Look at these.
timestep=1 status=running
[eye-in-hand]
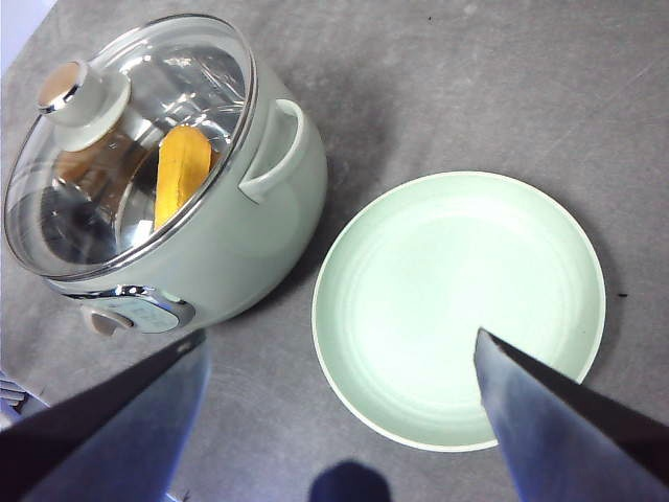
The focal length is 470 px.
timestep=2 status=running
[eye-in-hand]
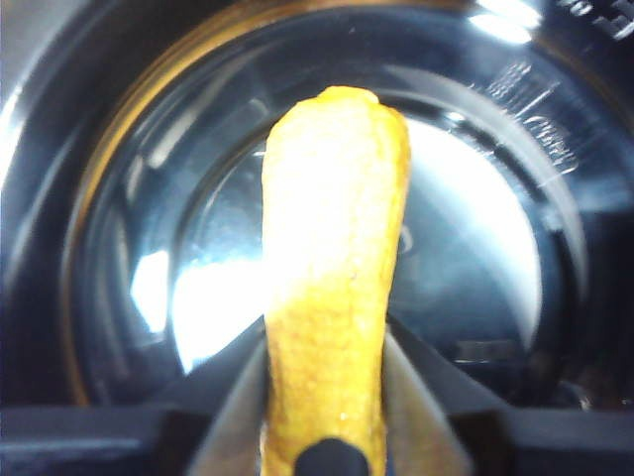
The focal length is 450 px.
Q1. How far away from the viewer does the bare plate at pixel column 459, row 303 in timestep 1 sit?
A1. The depth is 341 mm.

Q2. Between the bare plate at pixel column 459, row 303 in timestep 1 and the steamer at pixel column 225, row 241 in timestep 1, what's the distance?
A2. roughly 172 mm

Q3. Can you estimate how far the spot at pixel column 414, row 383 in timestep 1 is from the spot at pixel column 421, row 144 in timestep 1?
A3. Estimated: 206 mm.

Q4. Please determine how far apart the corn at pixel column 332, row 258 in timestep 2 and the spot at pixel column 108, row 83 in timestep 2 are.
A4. Estimated: 77 mm.

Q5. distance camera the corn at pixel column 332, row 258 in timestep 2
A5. That's 101 mm.

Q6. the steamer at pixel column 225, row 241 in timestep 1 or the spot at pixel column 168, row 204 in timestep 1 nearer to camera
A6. That would be the steamer at pixel column 225, row 241 in timestep 1.

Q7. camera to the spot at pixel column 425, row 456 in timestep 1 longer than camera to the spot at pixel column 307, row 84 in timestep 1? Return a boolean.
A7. False

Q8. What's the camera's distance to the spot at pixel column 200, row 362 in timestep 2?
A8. Close to 97 mm.

